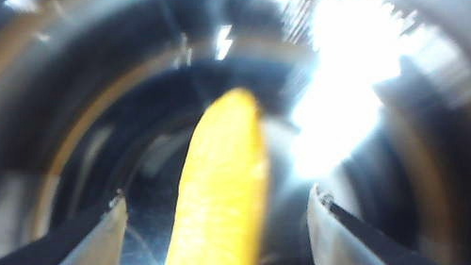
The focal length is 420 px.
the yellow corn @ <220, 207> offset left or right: 0.2 centimeters left
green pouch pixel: Not in this picture
